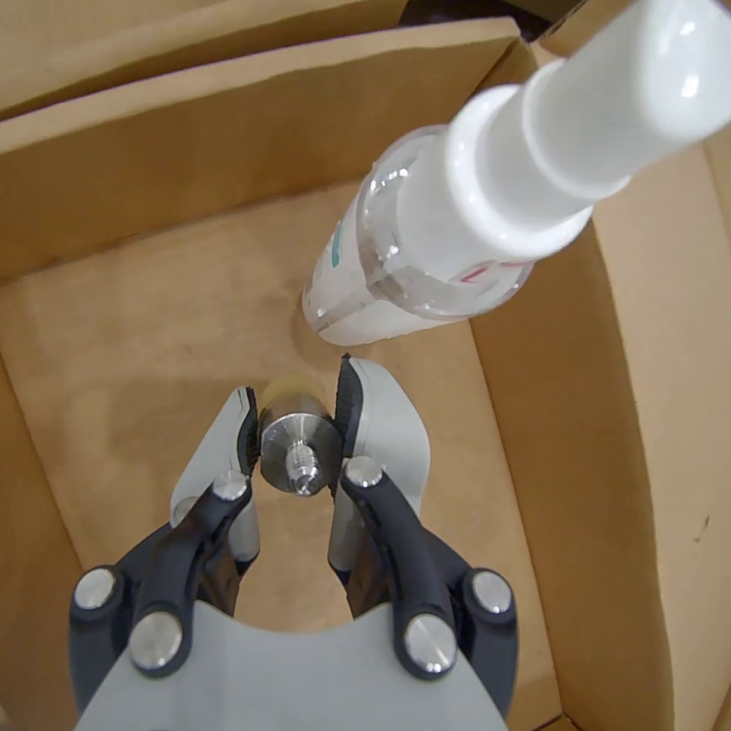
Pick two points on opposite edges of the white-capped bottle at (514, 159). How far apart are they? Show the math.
Real size ≈ 2.6 cm
Opposite edges: (468, 101), (577, 237)
Apparent size = √((577 − 468)² + (237 − 101)²) = 174 px
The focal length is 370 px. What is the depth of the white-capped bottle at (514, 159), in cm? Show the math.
Distance = focal length × real size ÷ apparent size = 370 × 2.6 ÷ 174 = 5.5 cm
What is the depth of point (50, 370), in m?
0.151
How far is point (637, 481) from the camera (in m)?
0.121
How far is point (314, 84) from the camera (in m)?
0.103
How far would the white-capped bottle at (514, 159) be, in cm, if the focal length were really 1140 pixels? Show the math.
Distance = focal length × real size ÷ apparent size = 1140 × 2.6 ÷ 174 = 17.0 cm
